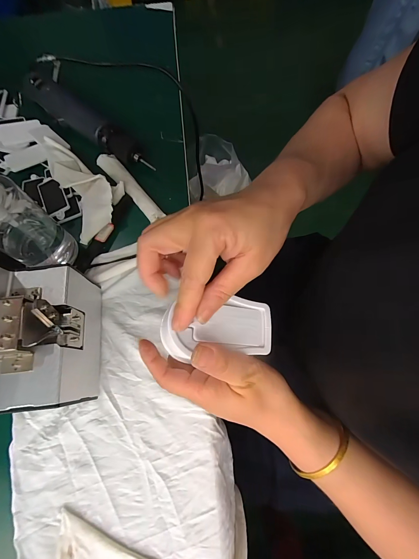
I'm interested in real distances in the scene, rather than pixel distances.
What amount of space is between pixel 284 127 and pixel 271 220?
1548 mm

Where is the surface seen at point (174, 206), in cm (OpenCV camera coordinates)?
(-4.9, -10.1, 36.2)

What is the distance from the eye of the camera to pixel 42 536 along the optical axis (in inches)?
9.70

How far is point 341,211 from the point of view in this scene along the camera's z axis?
352 mm

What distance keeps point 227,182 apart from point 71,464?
0.737 meters

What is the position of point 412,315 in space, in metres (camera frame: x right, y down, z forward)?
(0.278, 0.050, 0.358)

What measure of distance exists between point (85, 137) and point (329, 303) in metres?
0.447

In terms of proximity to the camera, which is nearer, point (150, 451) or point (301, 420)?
point (301, 420)

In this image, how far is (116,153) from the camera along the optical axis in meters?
0.374

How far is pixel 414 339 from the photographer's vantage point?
35.2 cm

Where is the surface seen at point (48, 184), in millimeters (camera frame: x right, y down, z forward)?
(-223, -132, 362)

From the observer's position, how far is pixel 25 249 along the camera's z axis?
1.050 feet

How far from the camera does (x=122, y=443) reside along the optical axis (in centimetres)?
27.1

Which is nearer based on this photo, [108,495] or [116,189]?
[108,495]

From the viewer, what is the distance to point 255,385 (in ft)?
0.682

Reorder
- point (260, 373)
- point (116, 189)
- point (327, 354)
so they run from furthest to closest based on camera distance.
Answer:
1. point (327, 354)
2. point (116, 189)
3. point (260, 373)

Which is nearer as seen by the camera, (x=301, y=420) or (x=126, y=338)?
(x=301, y=420)

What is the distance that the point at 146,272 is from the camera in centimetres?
19.9

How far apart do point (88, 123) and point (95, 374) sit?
34.7 centimetres

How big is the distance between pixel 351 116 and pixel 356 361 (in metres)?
0.311

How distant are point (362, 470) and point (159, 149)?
0.437 metres

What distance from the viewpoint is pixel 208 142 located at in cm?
88.5

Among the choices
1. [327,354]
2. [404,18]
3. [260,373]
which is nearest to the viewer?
[260,373]
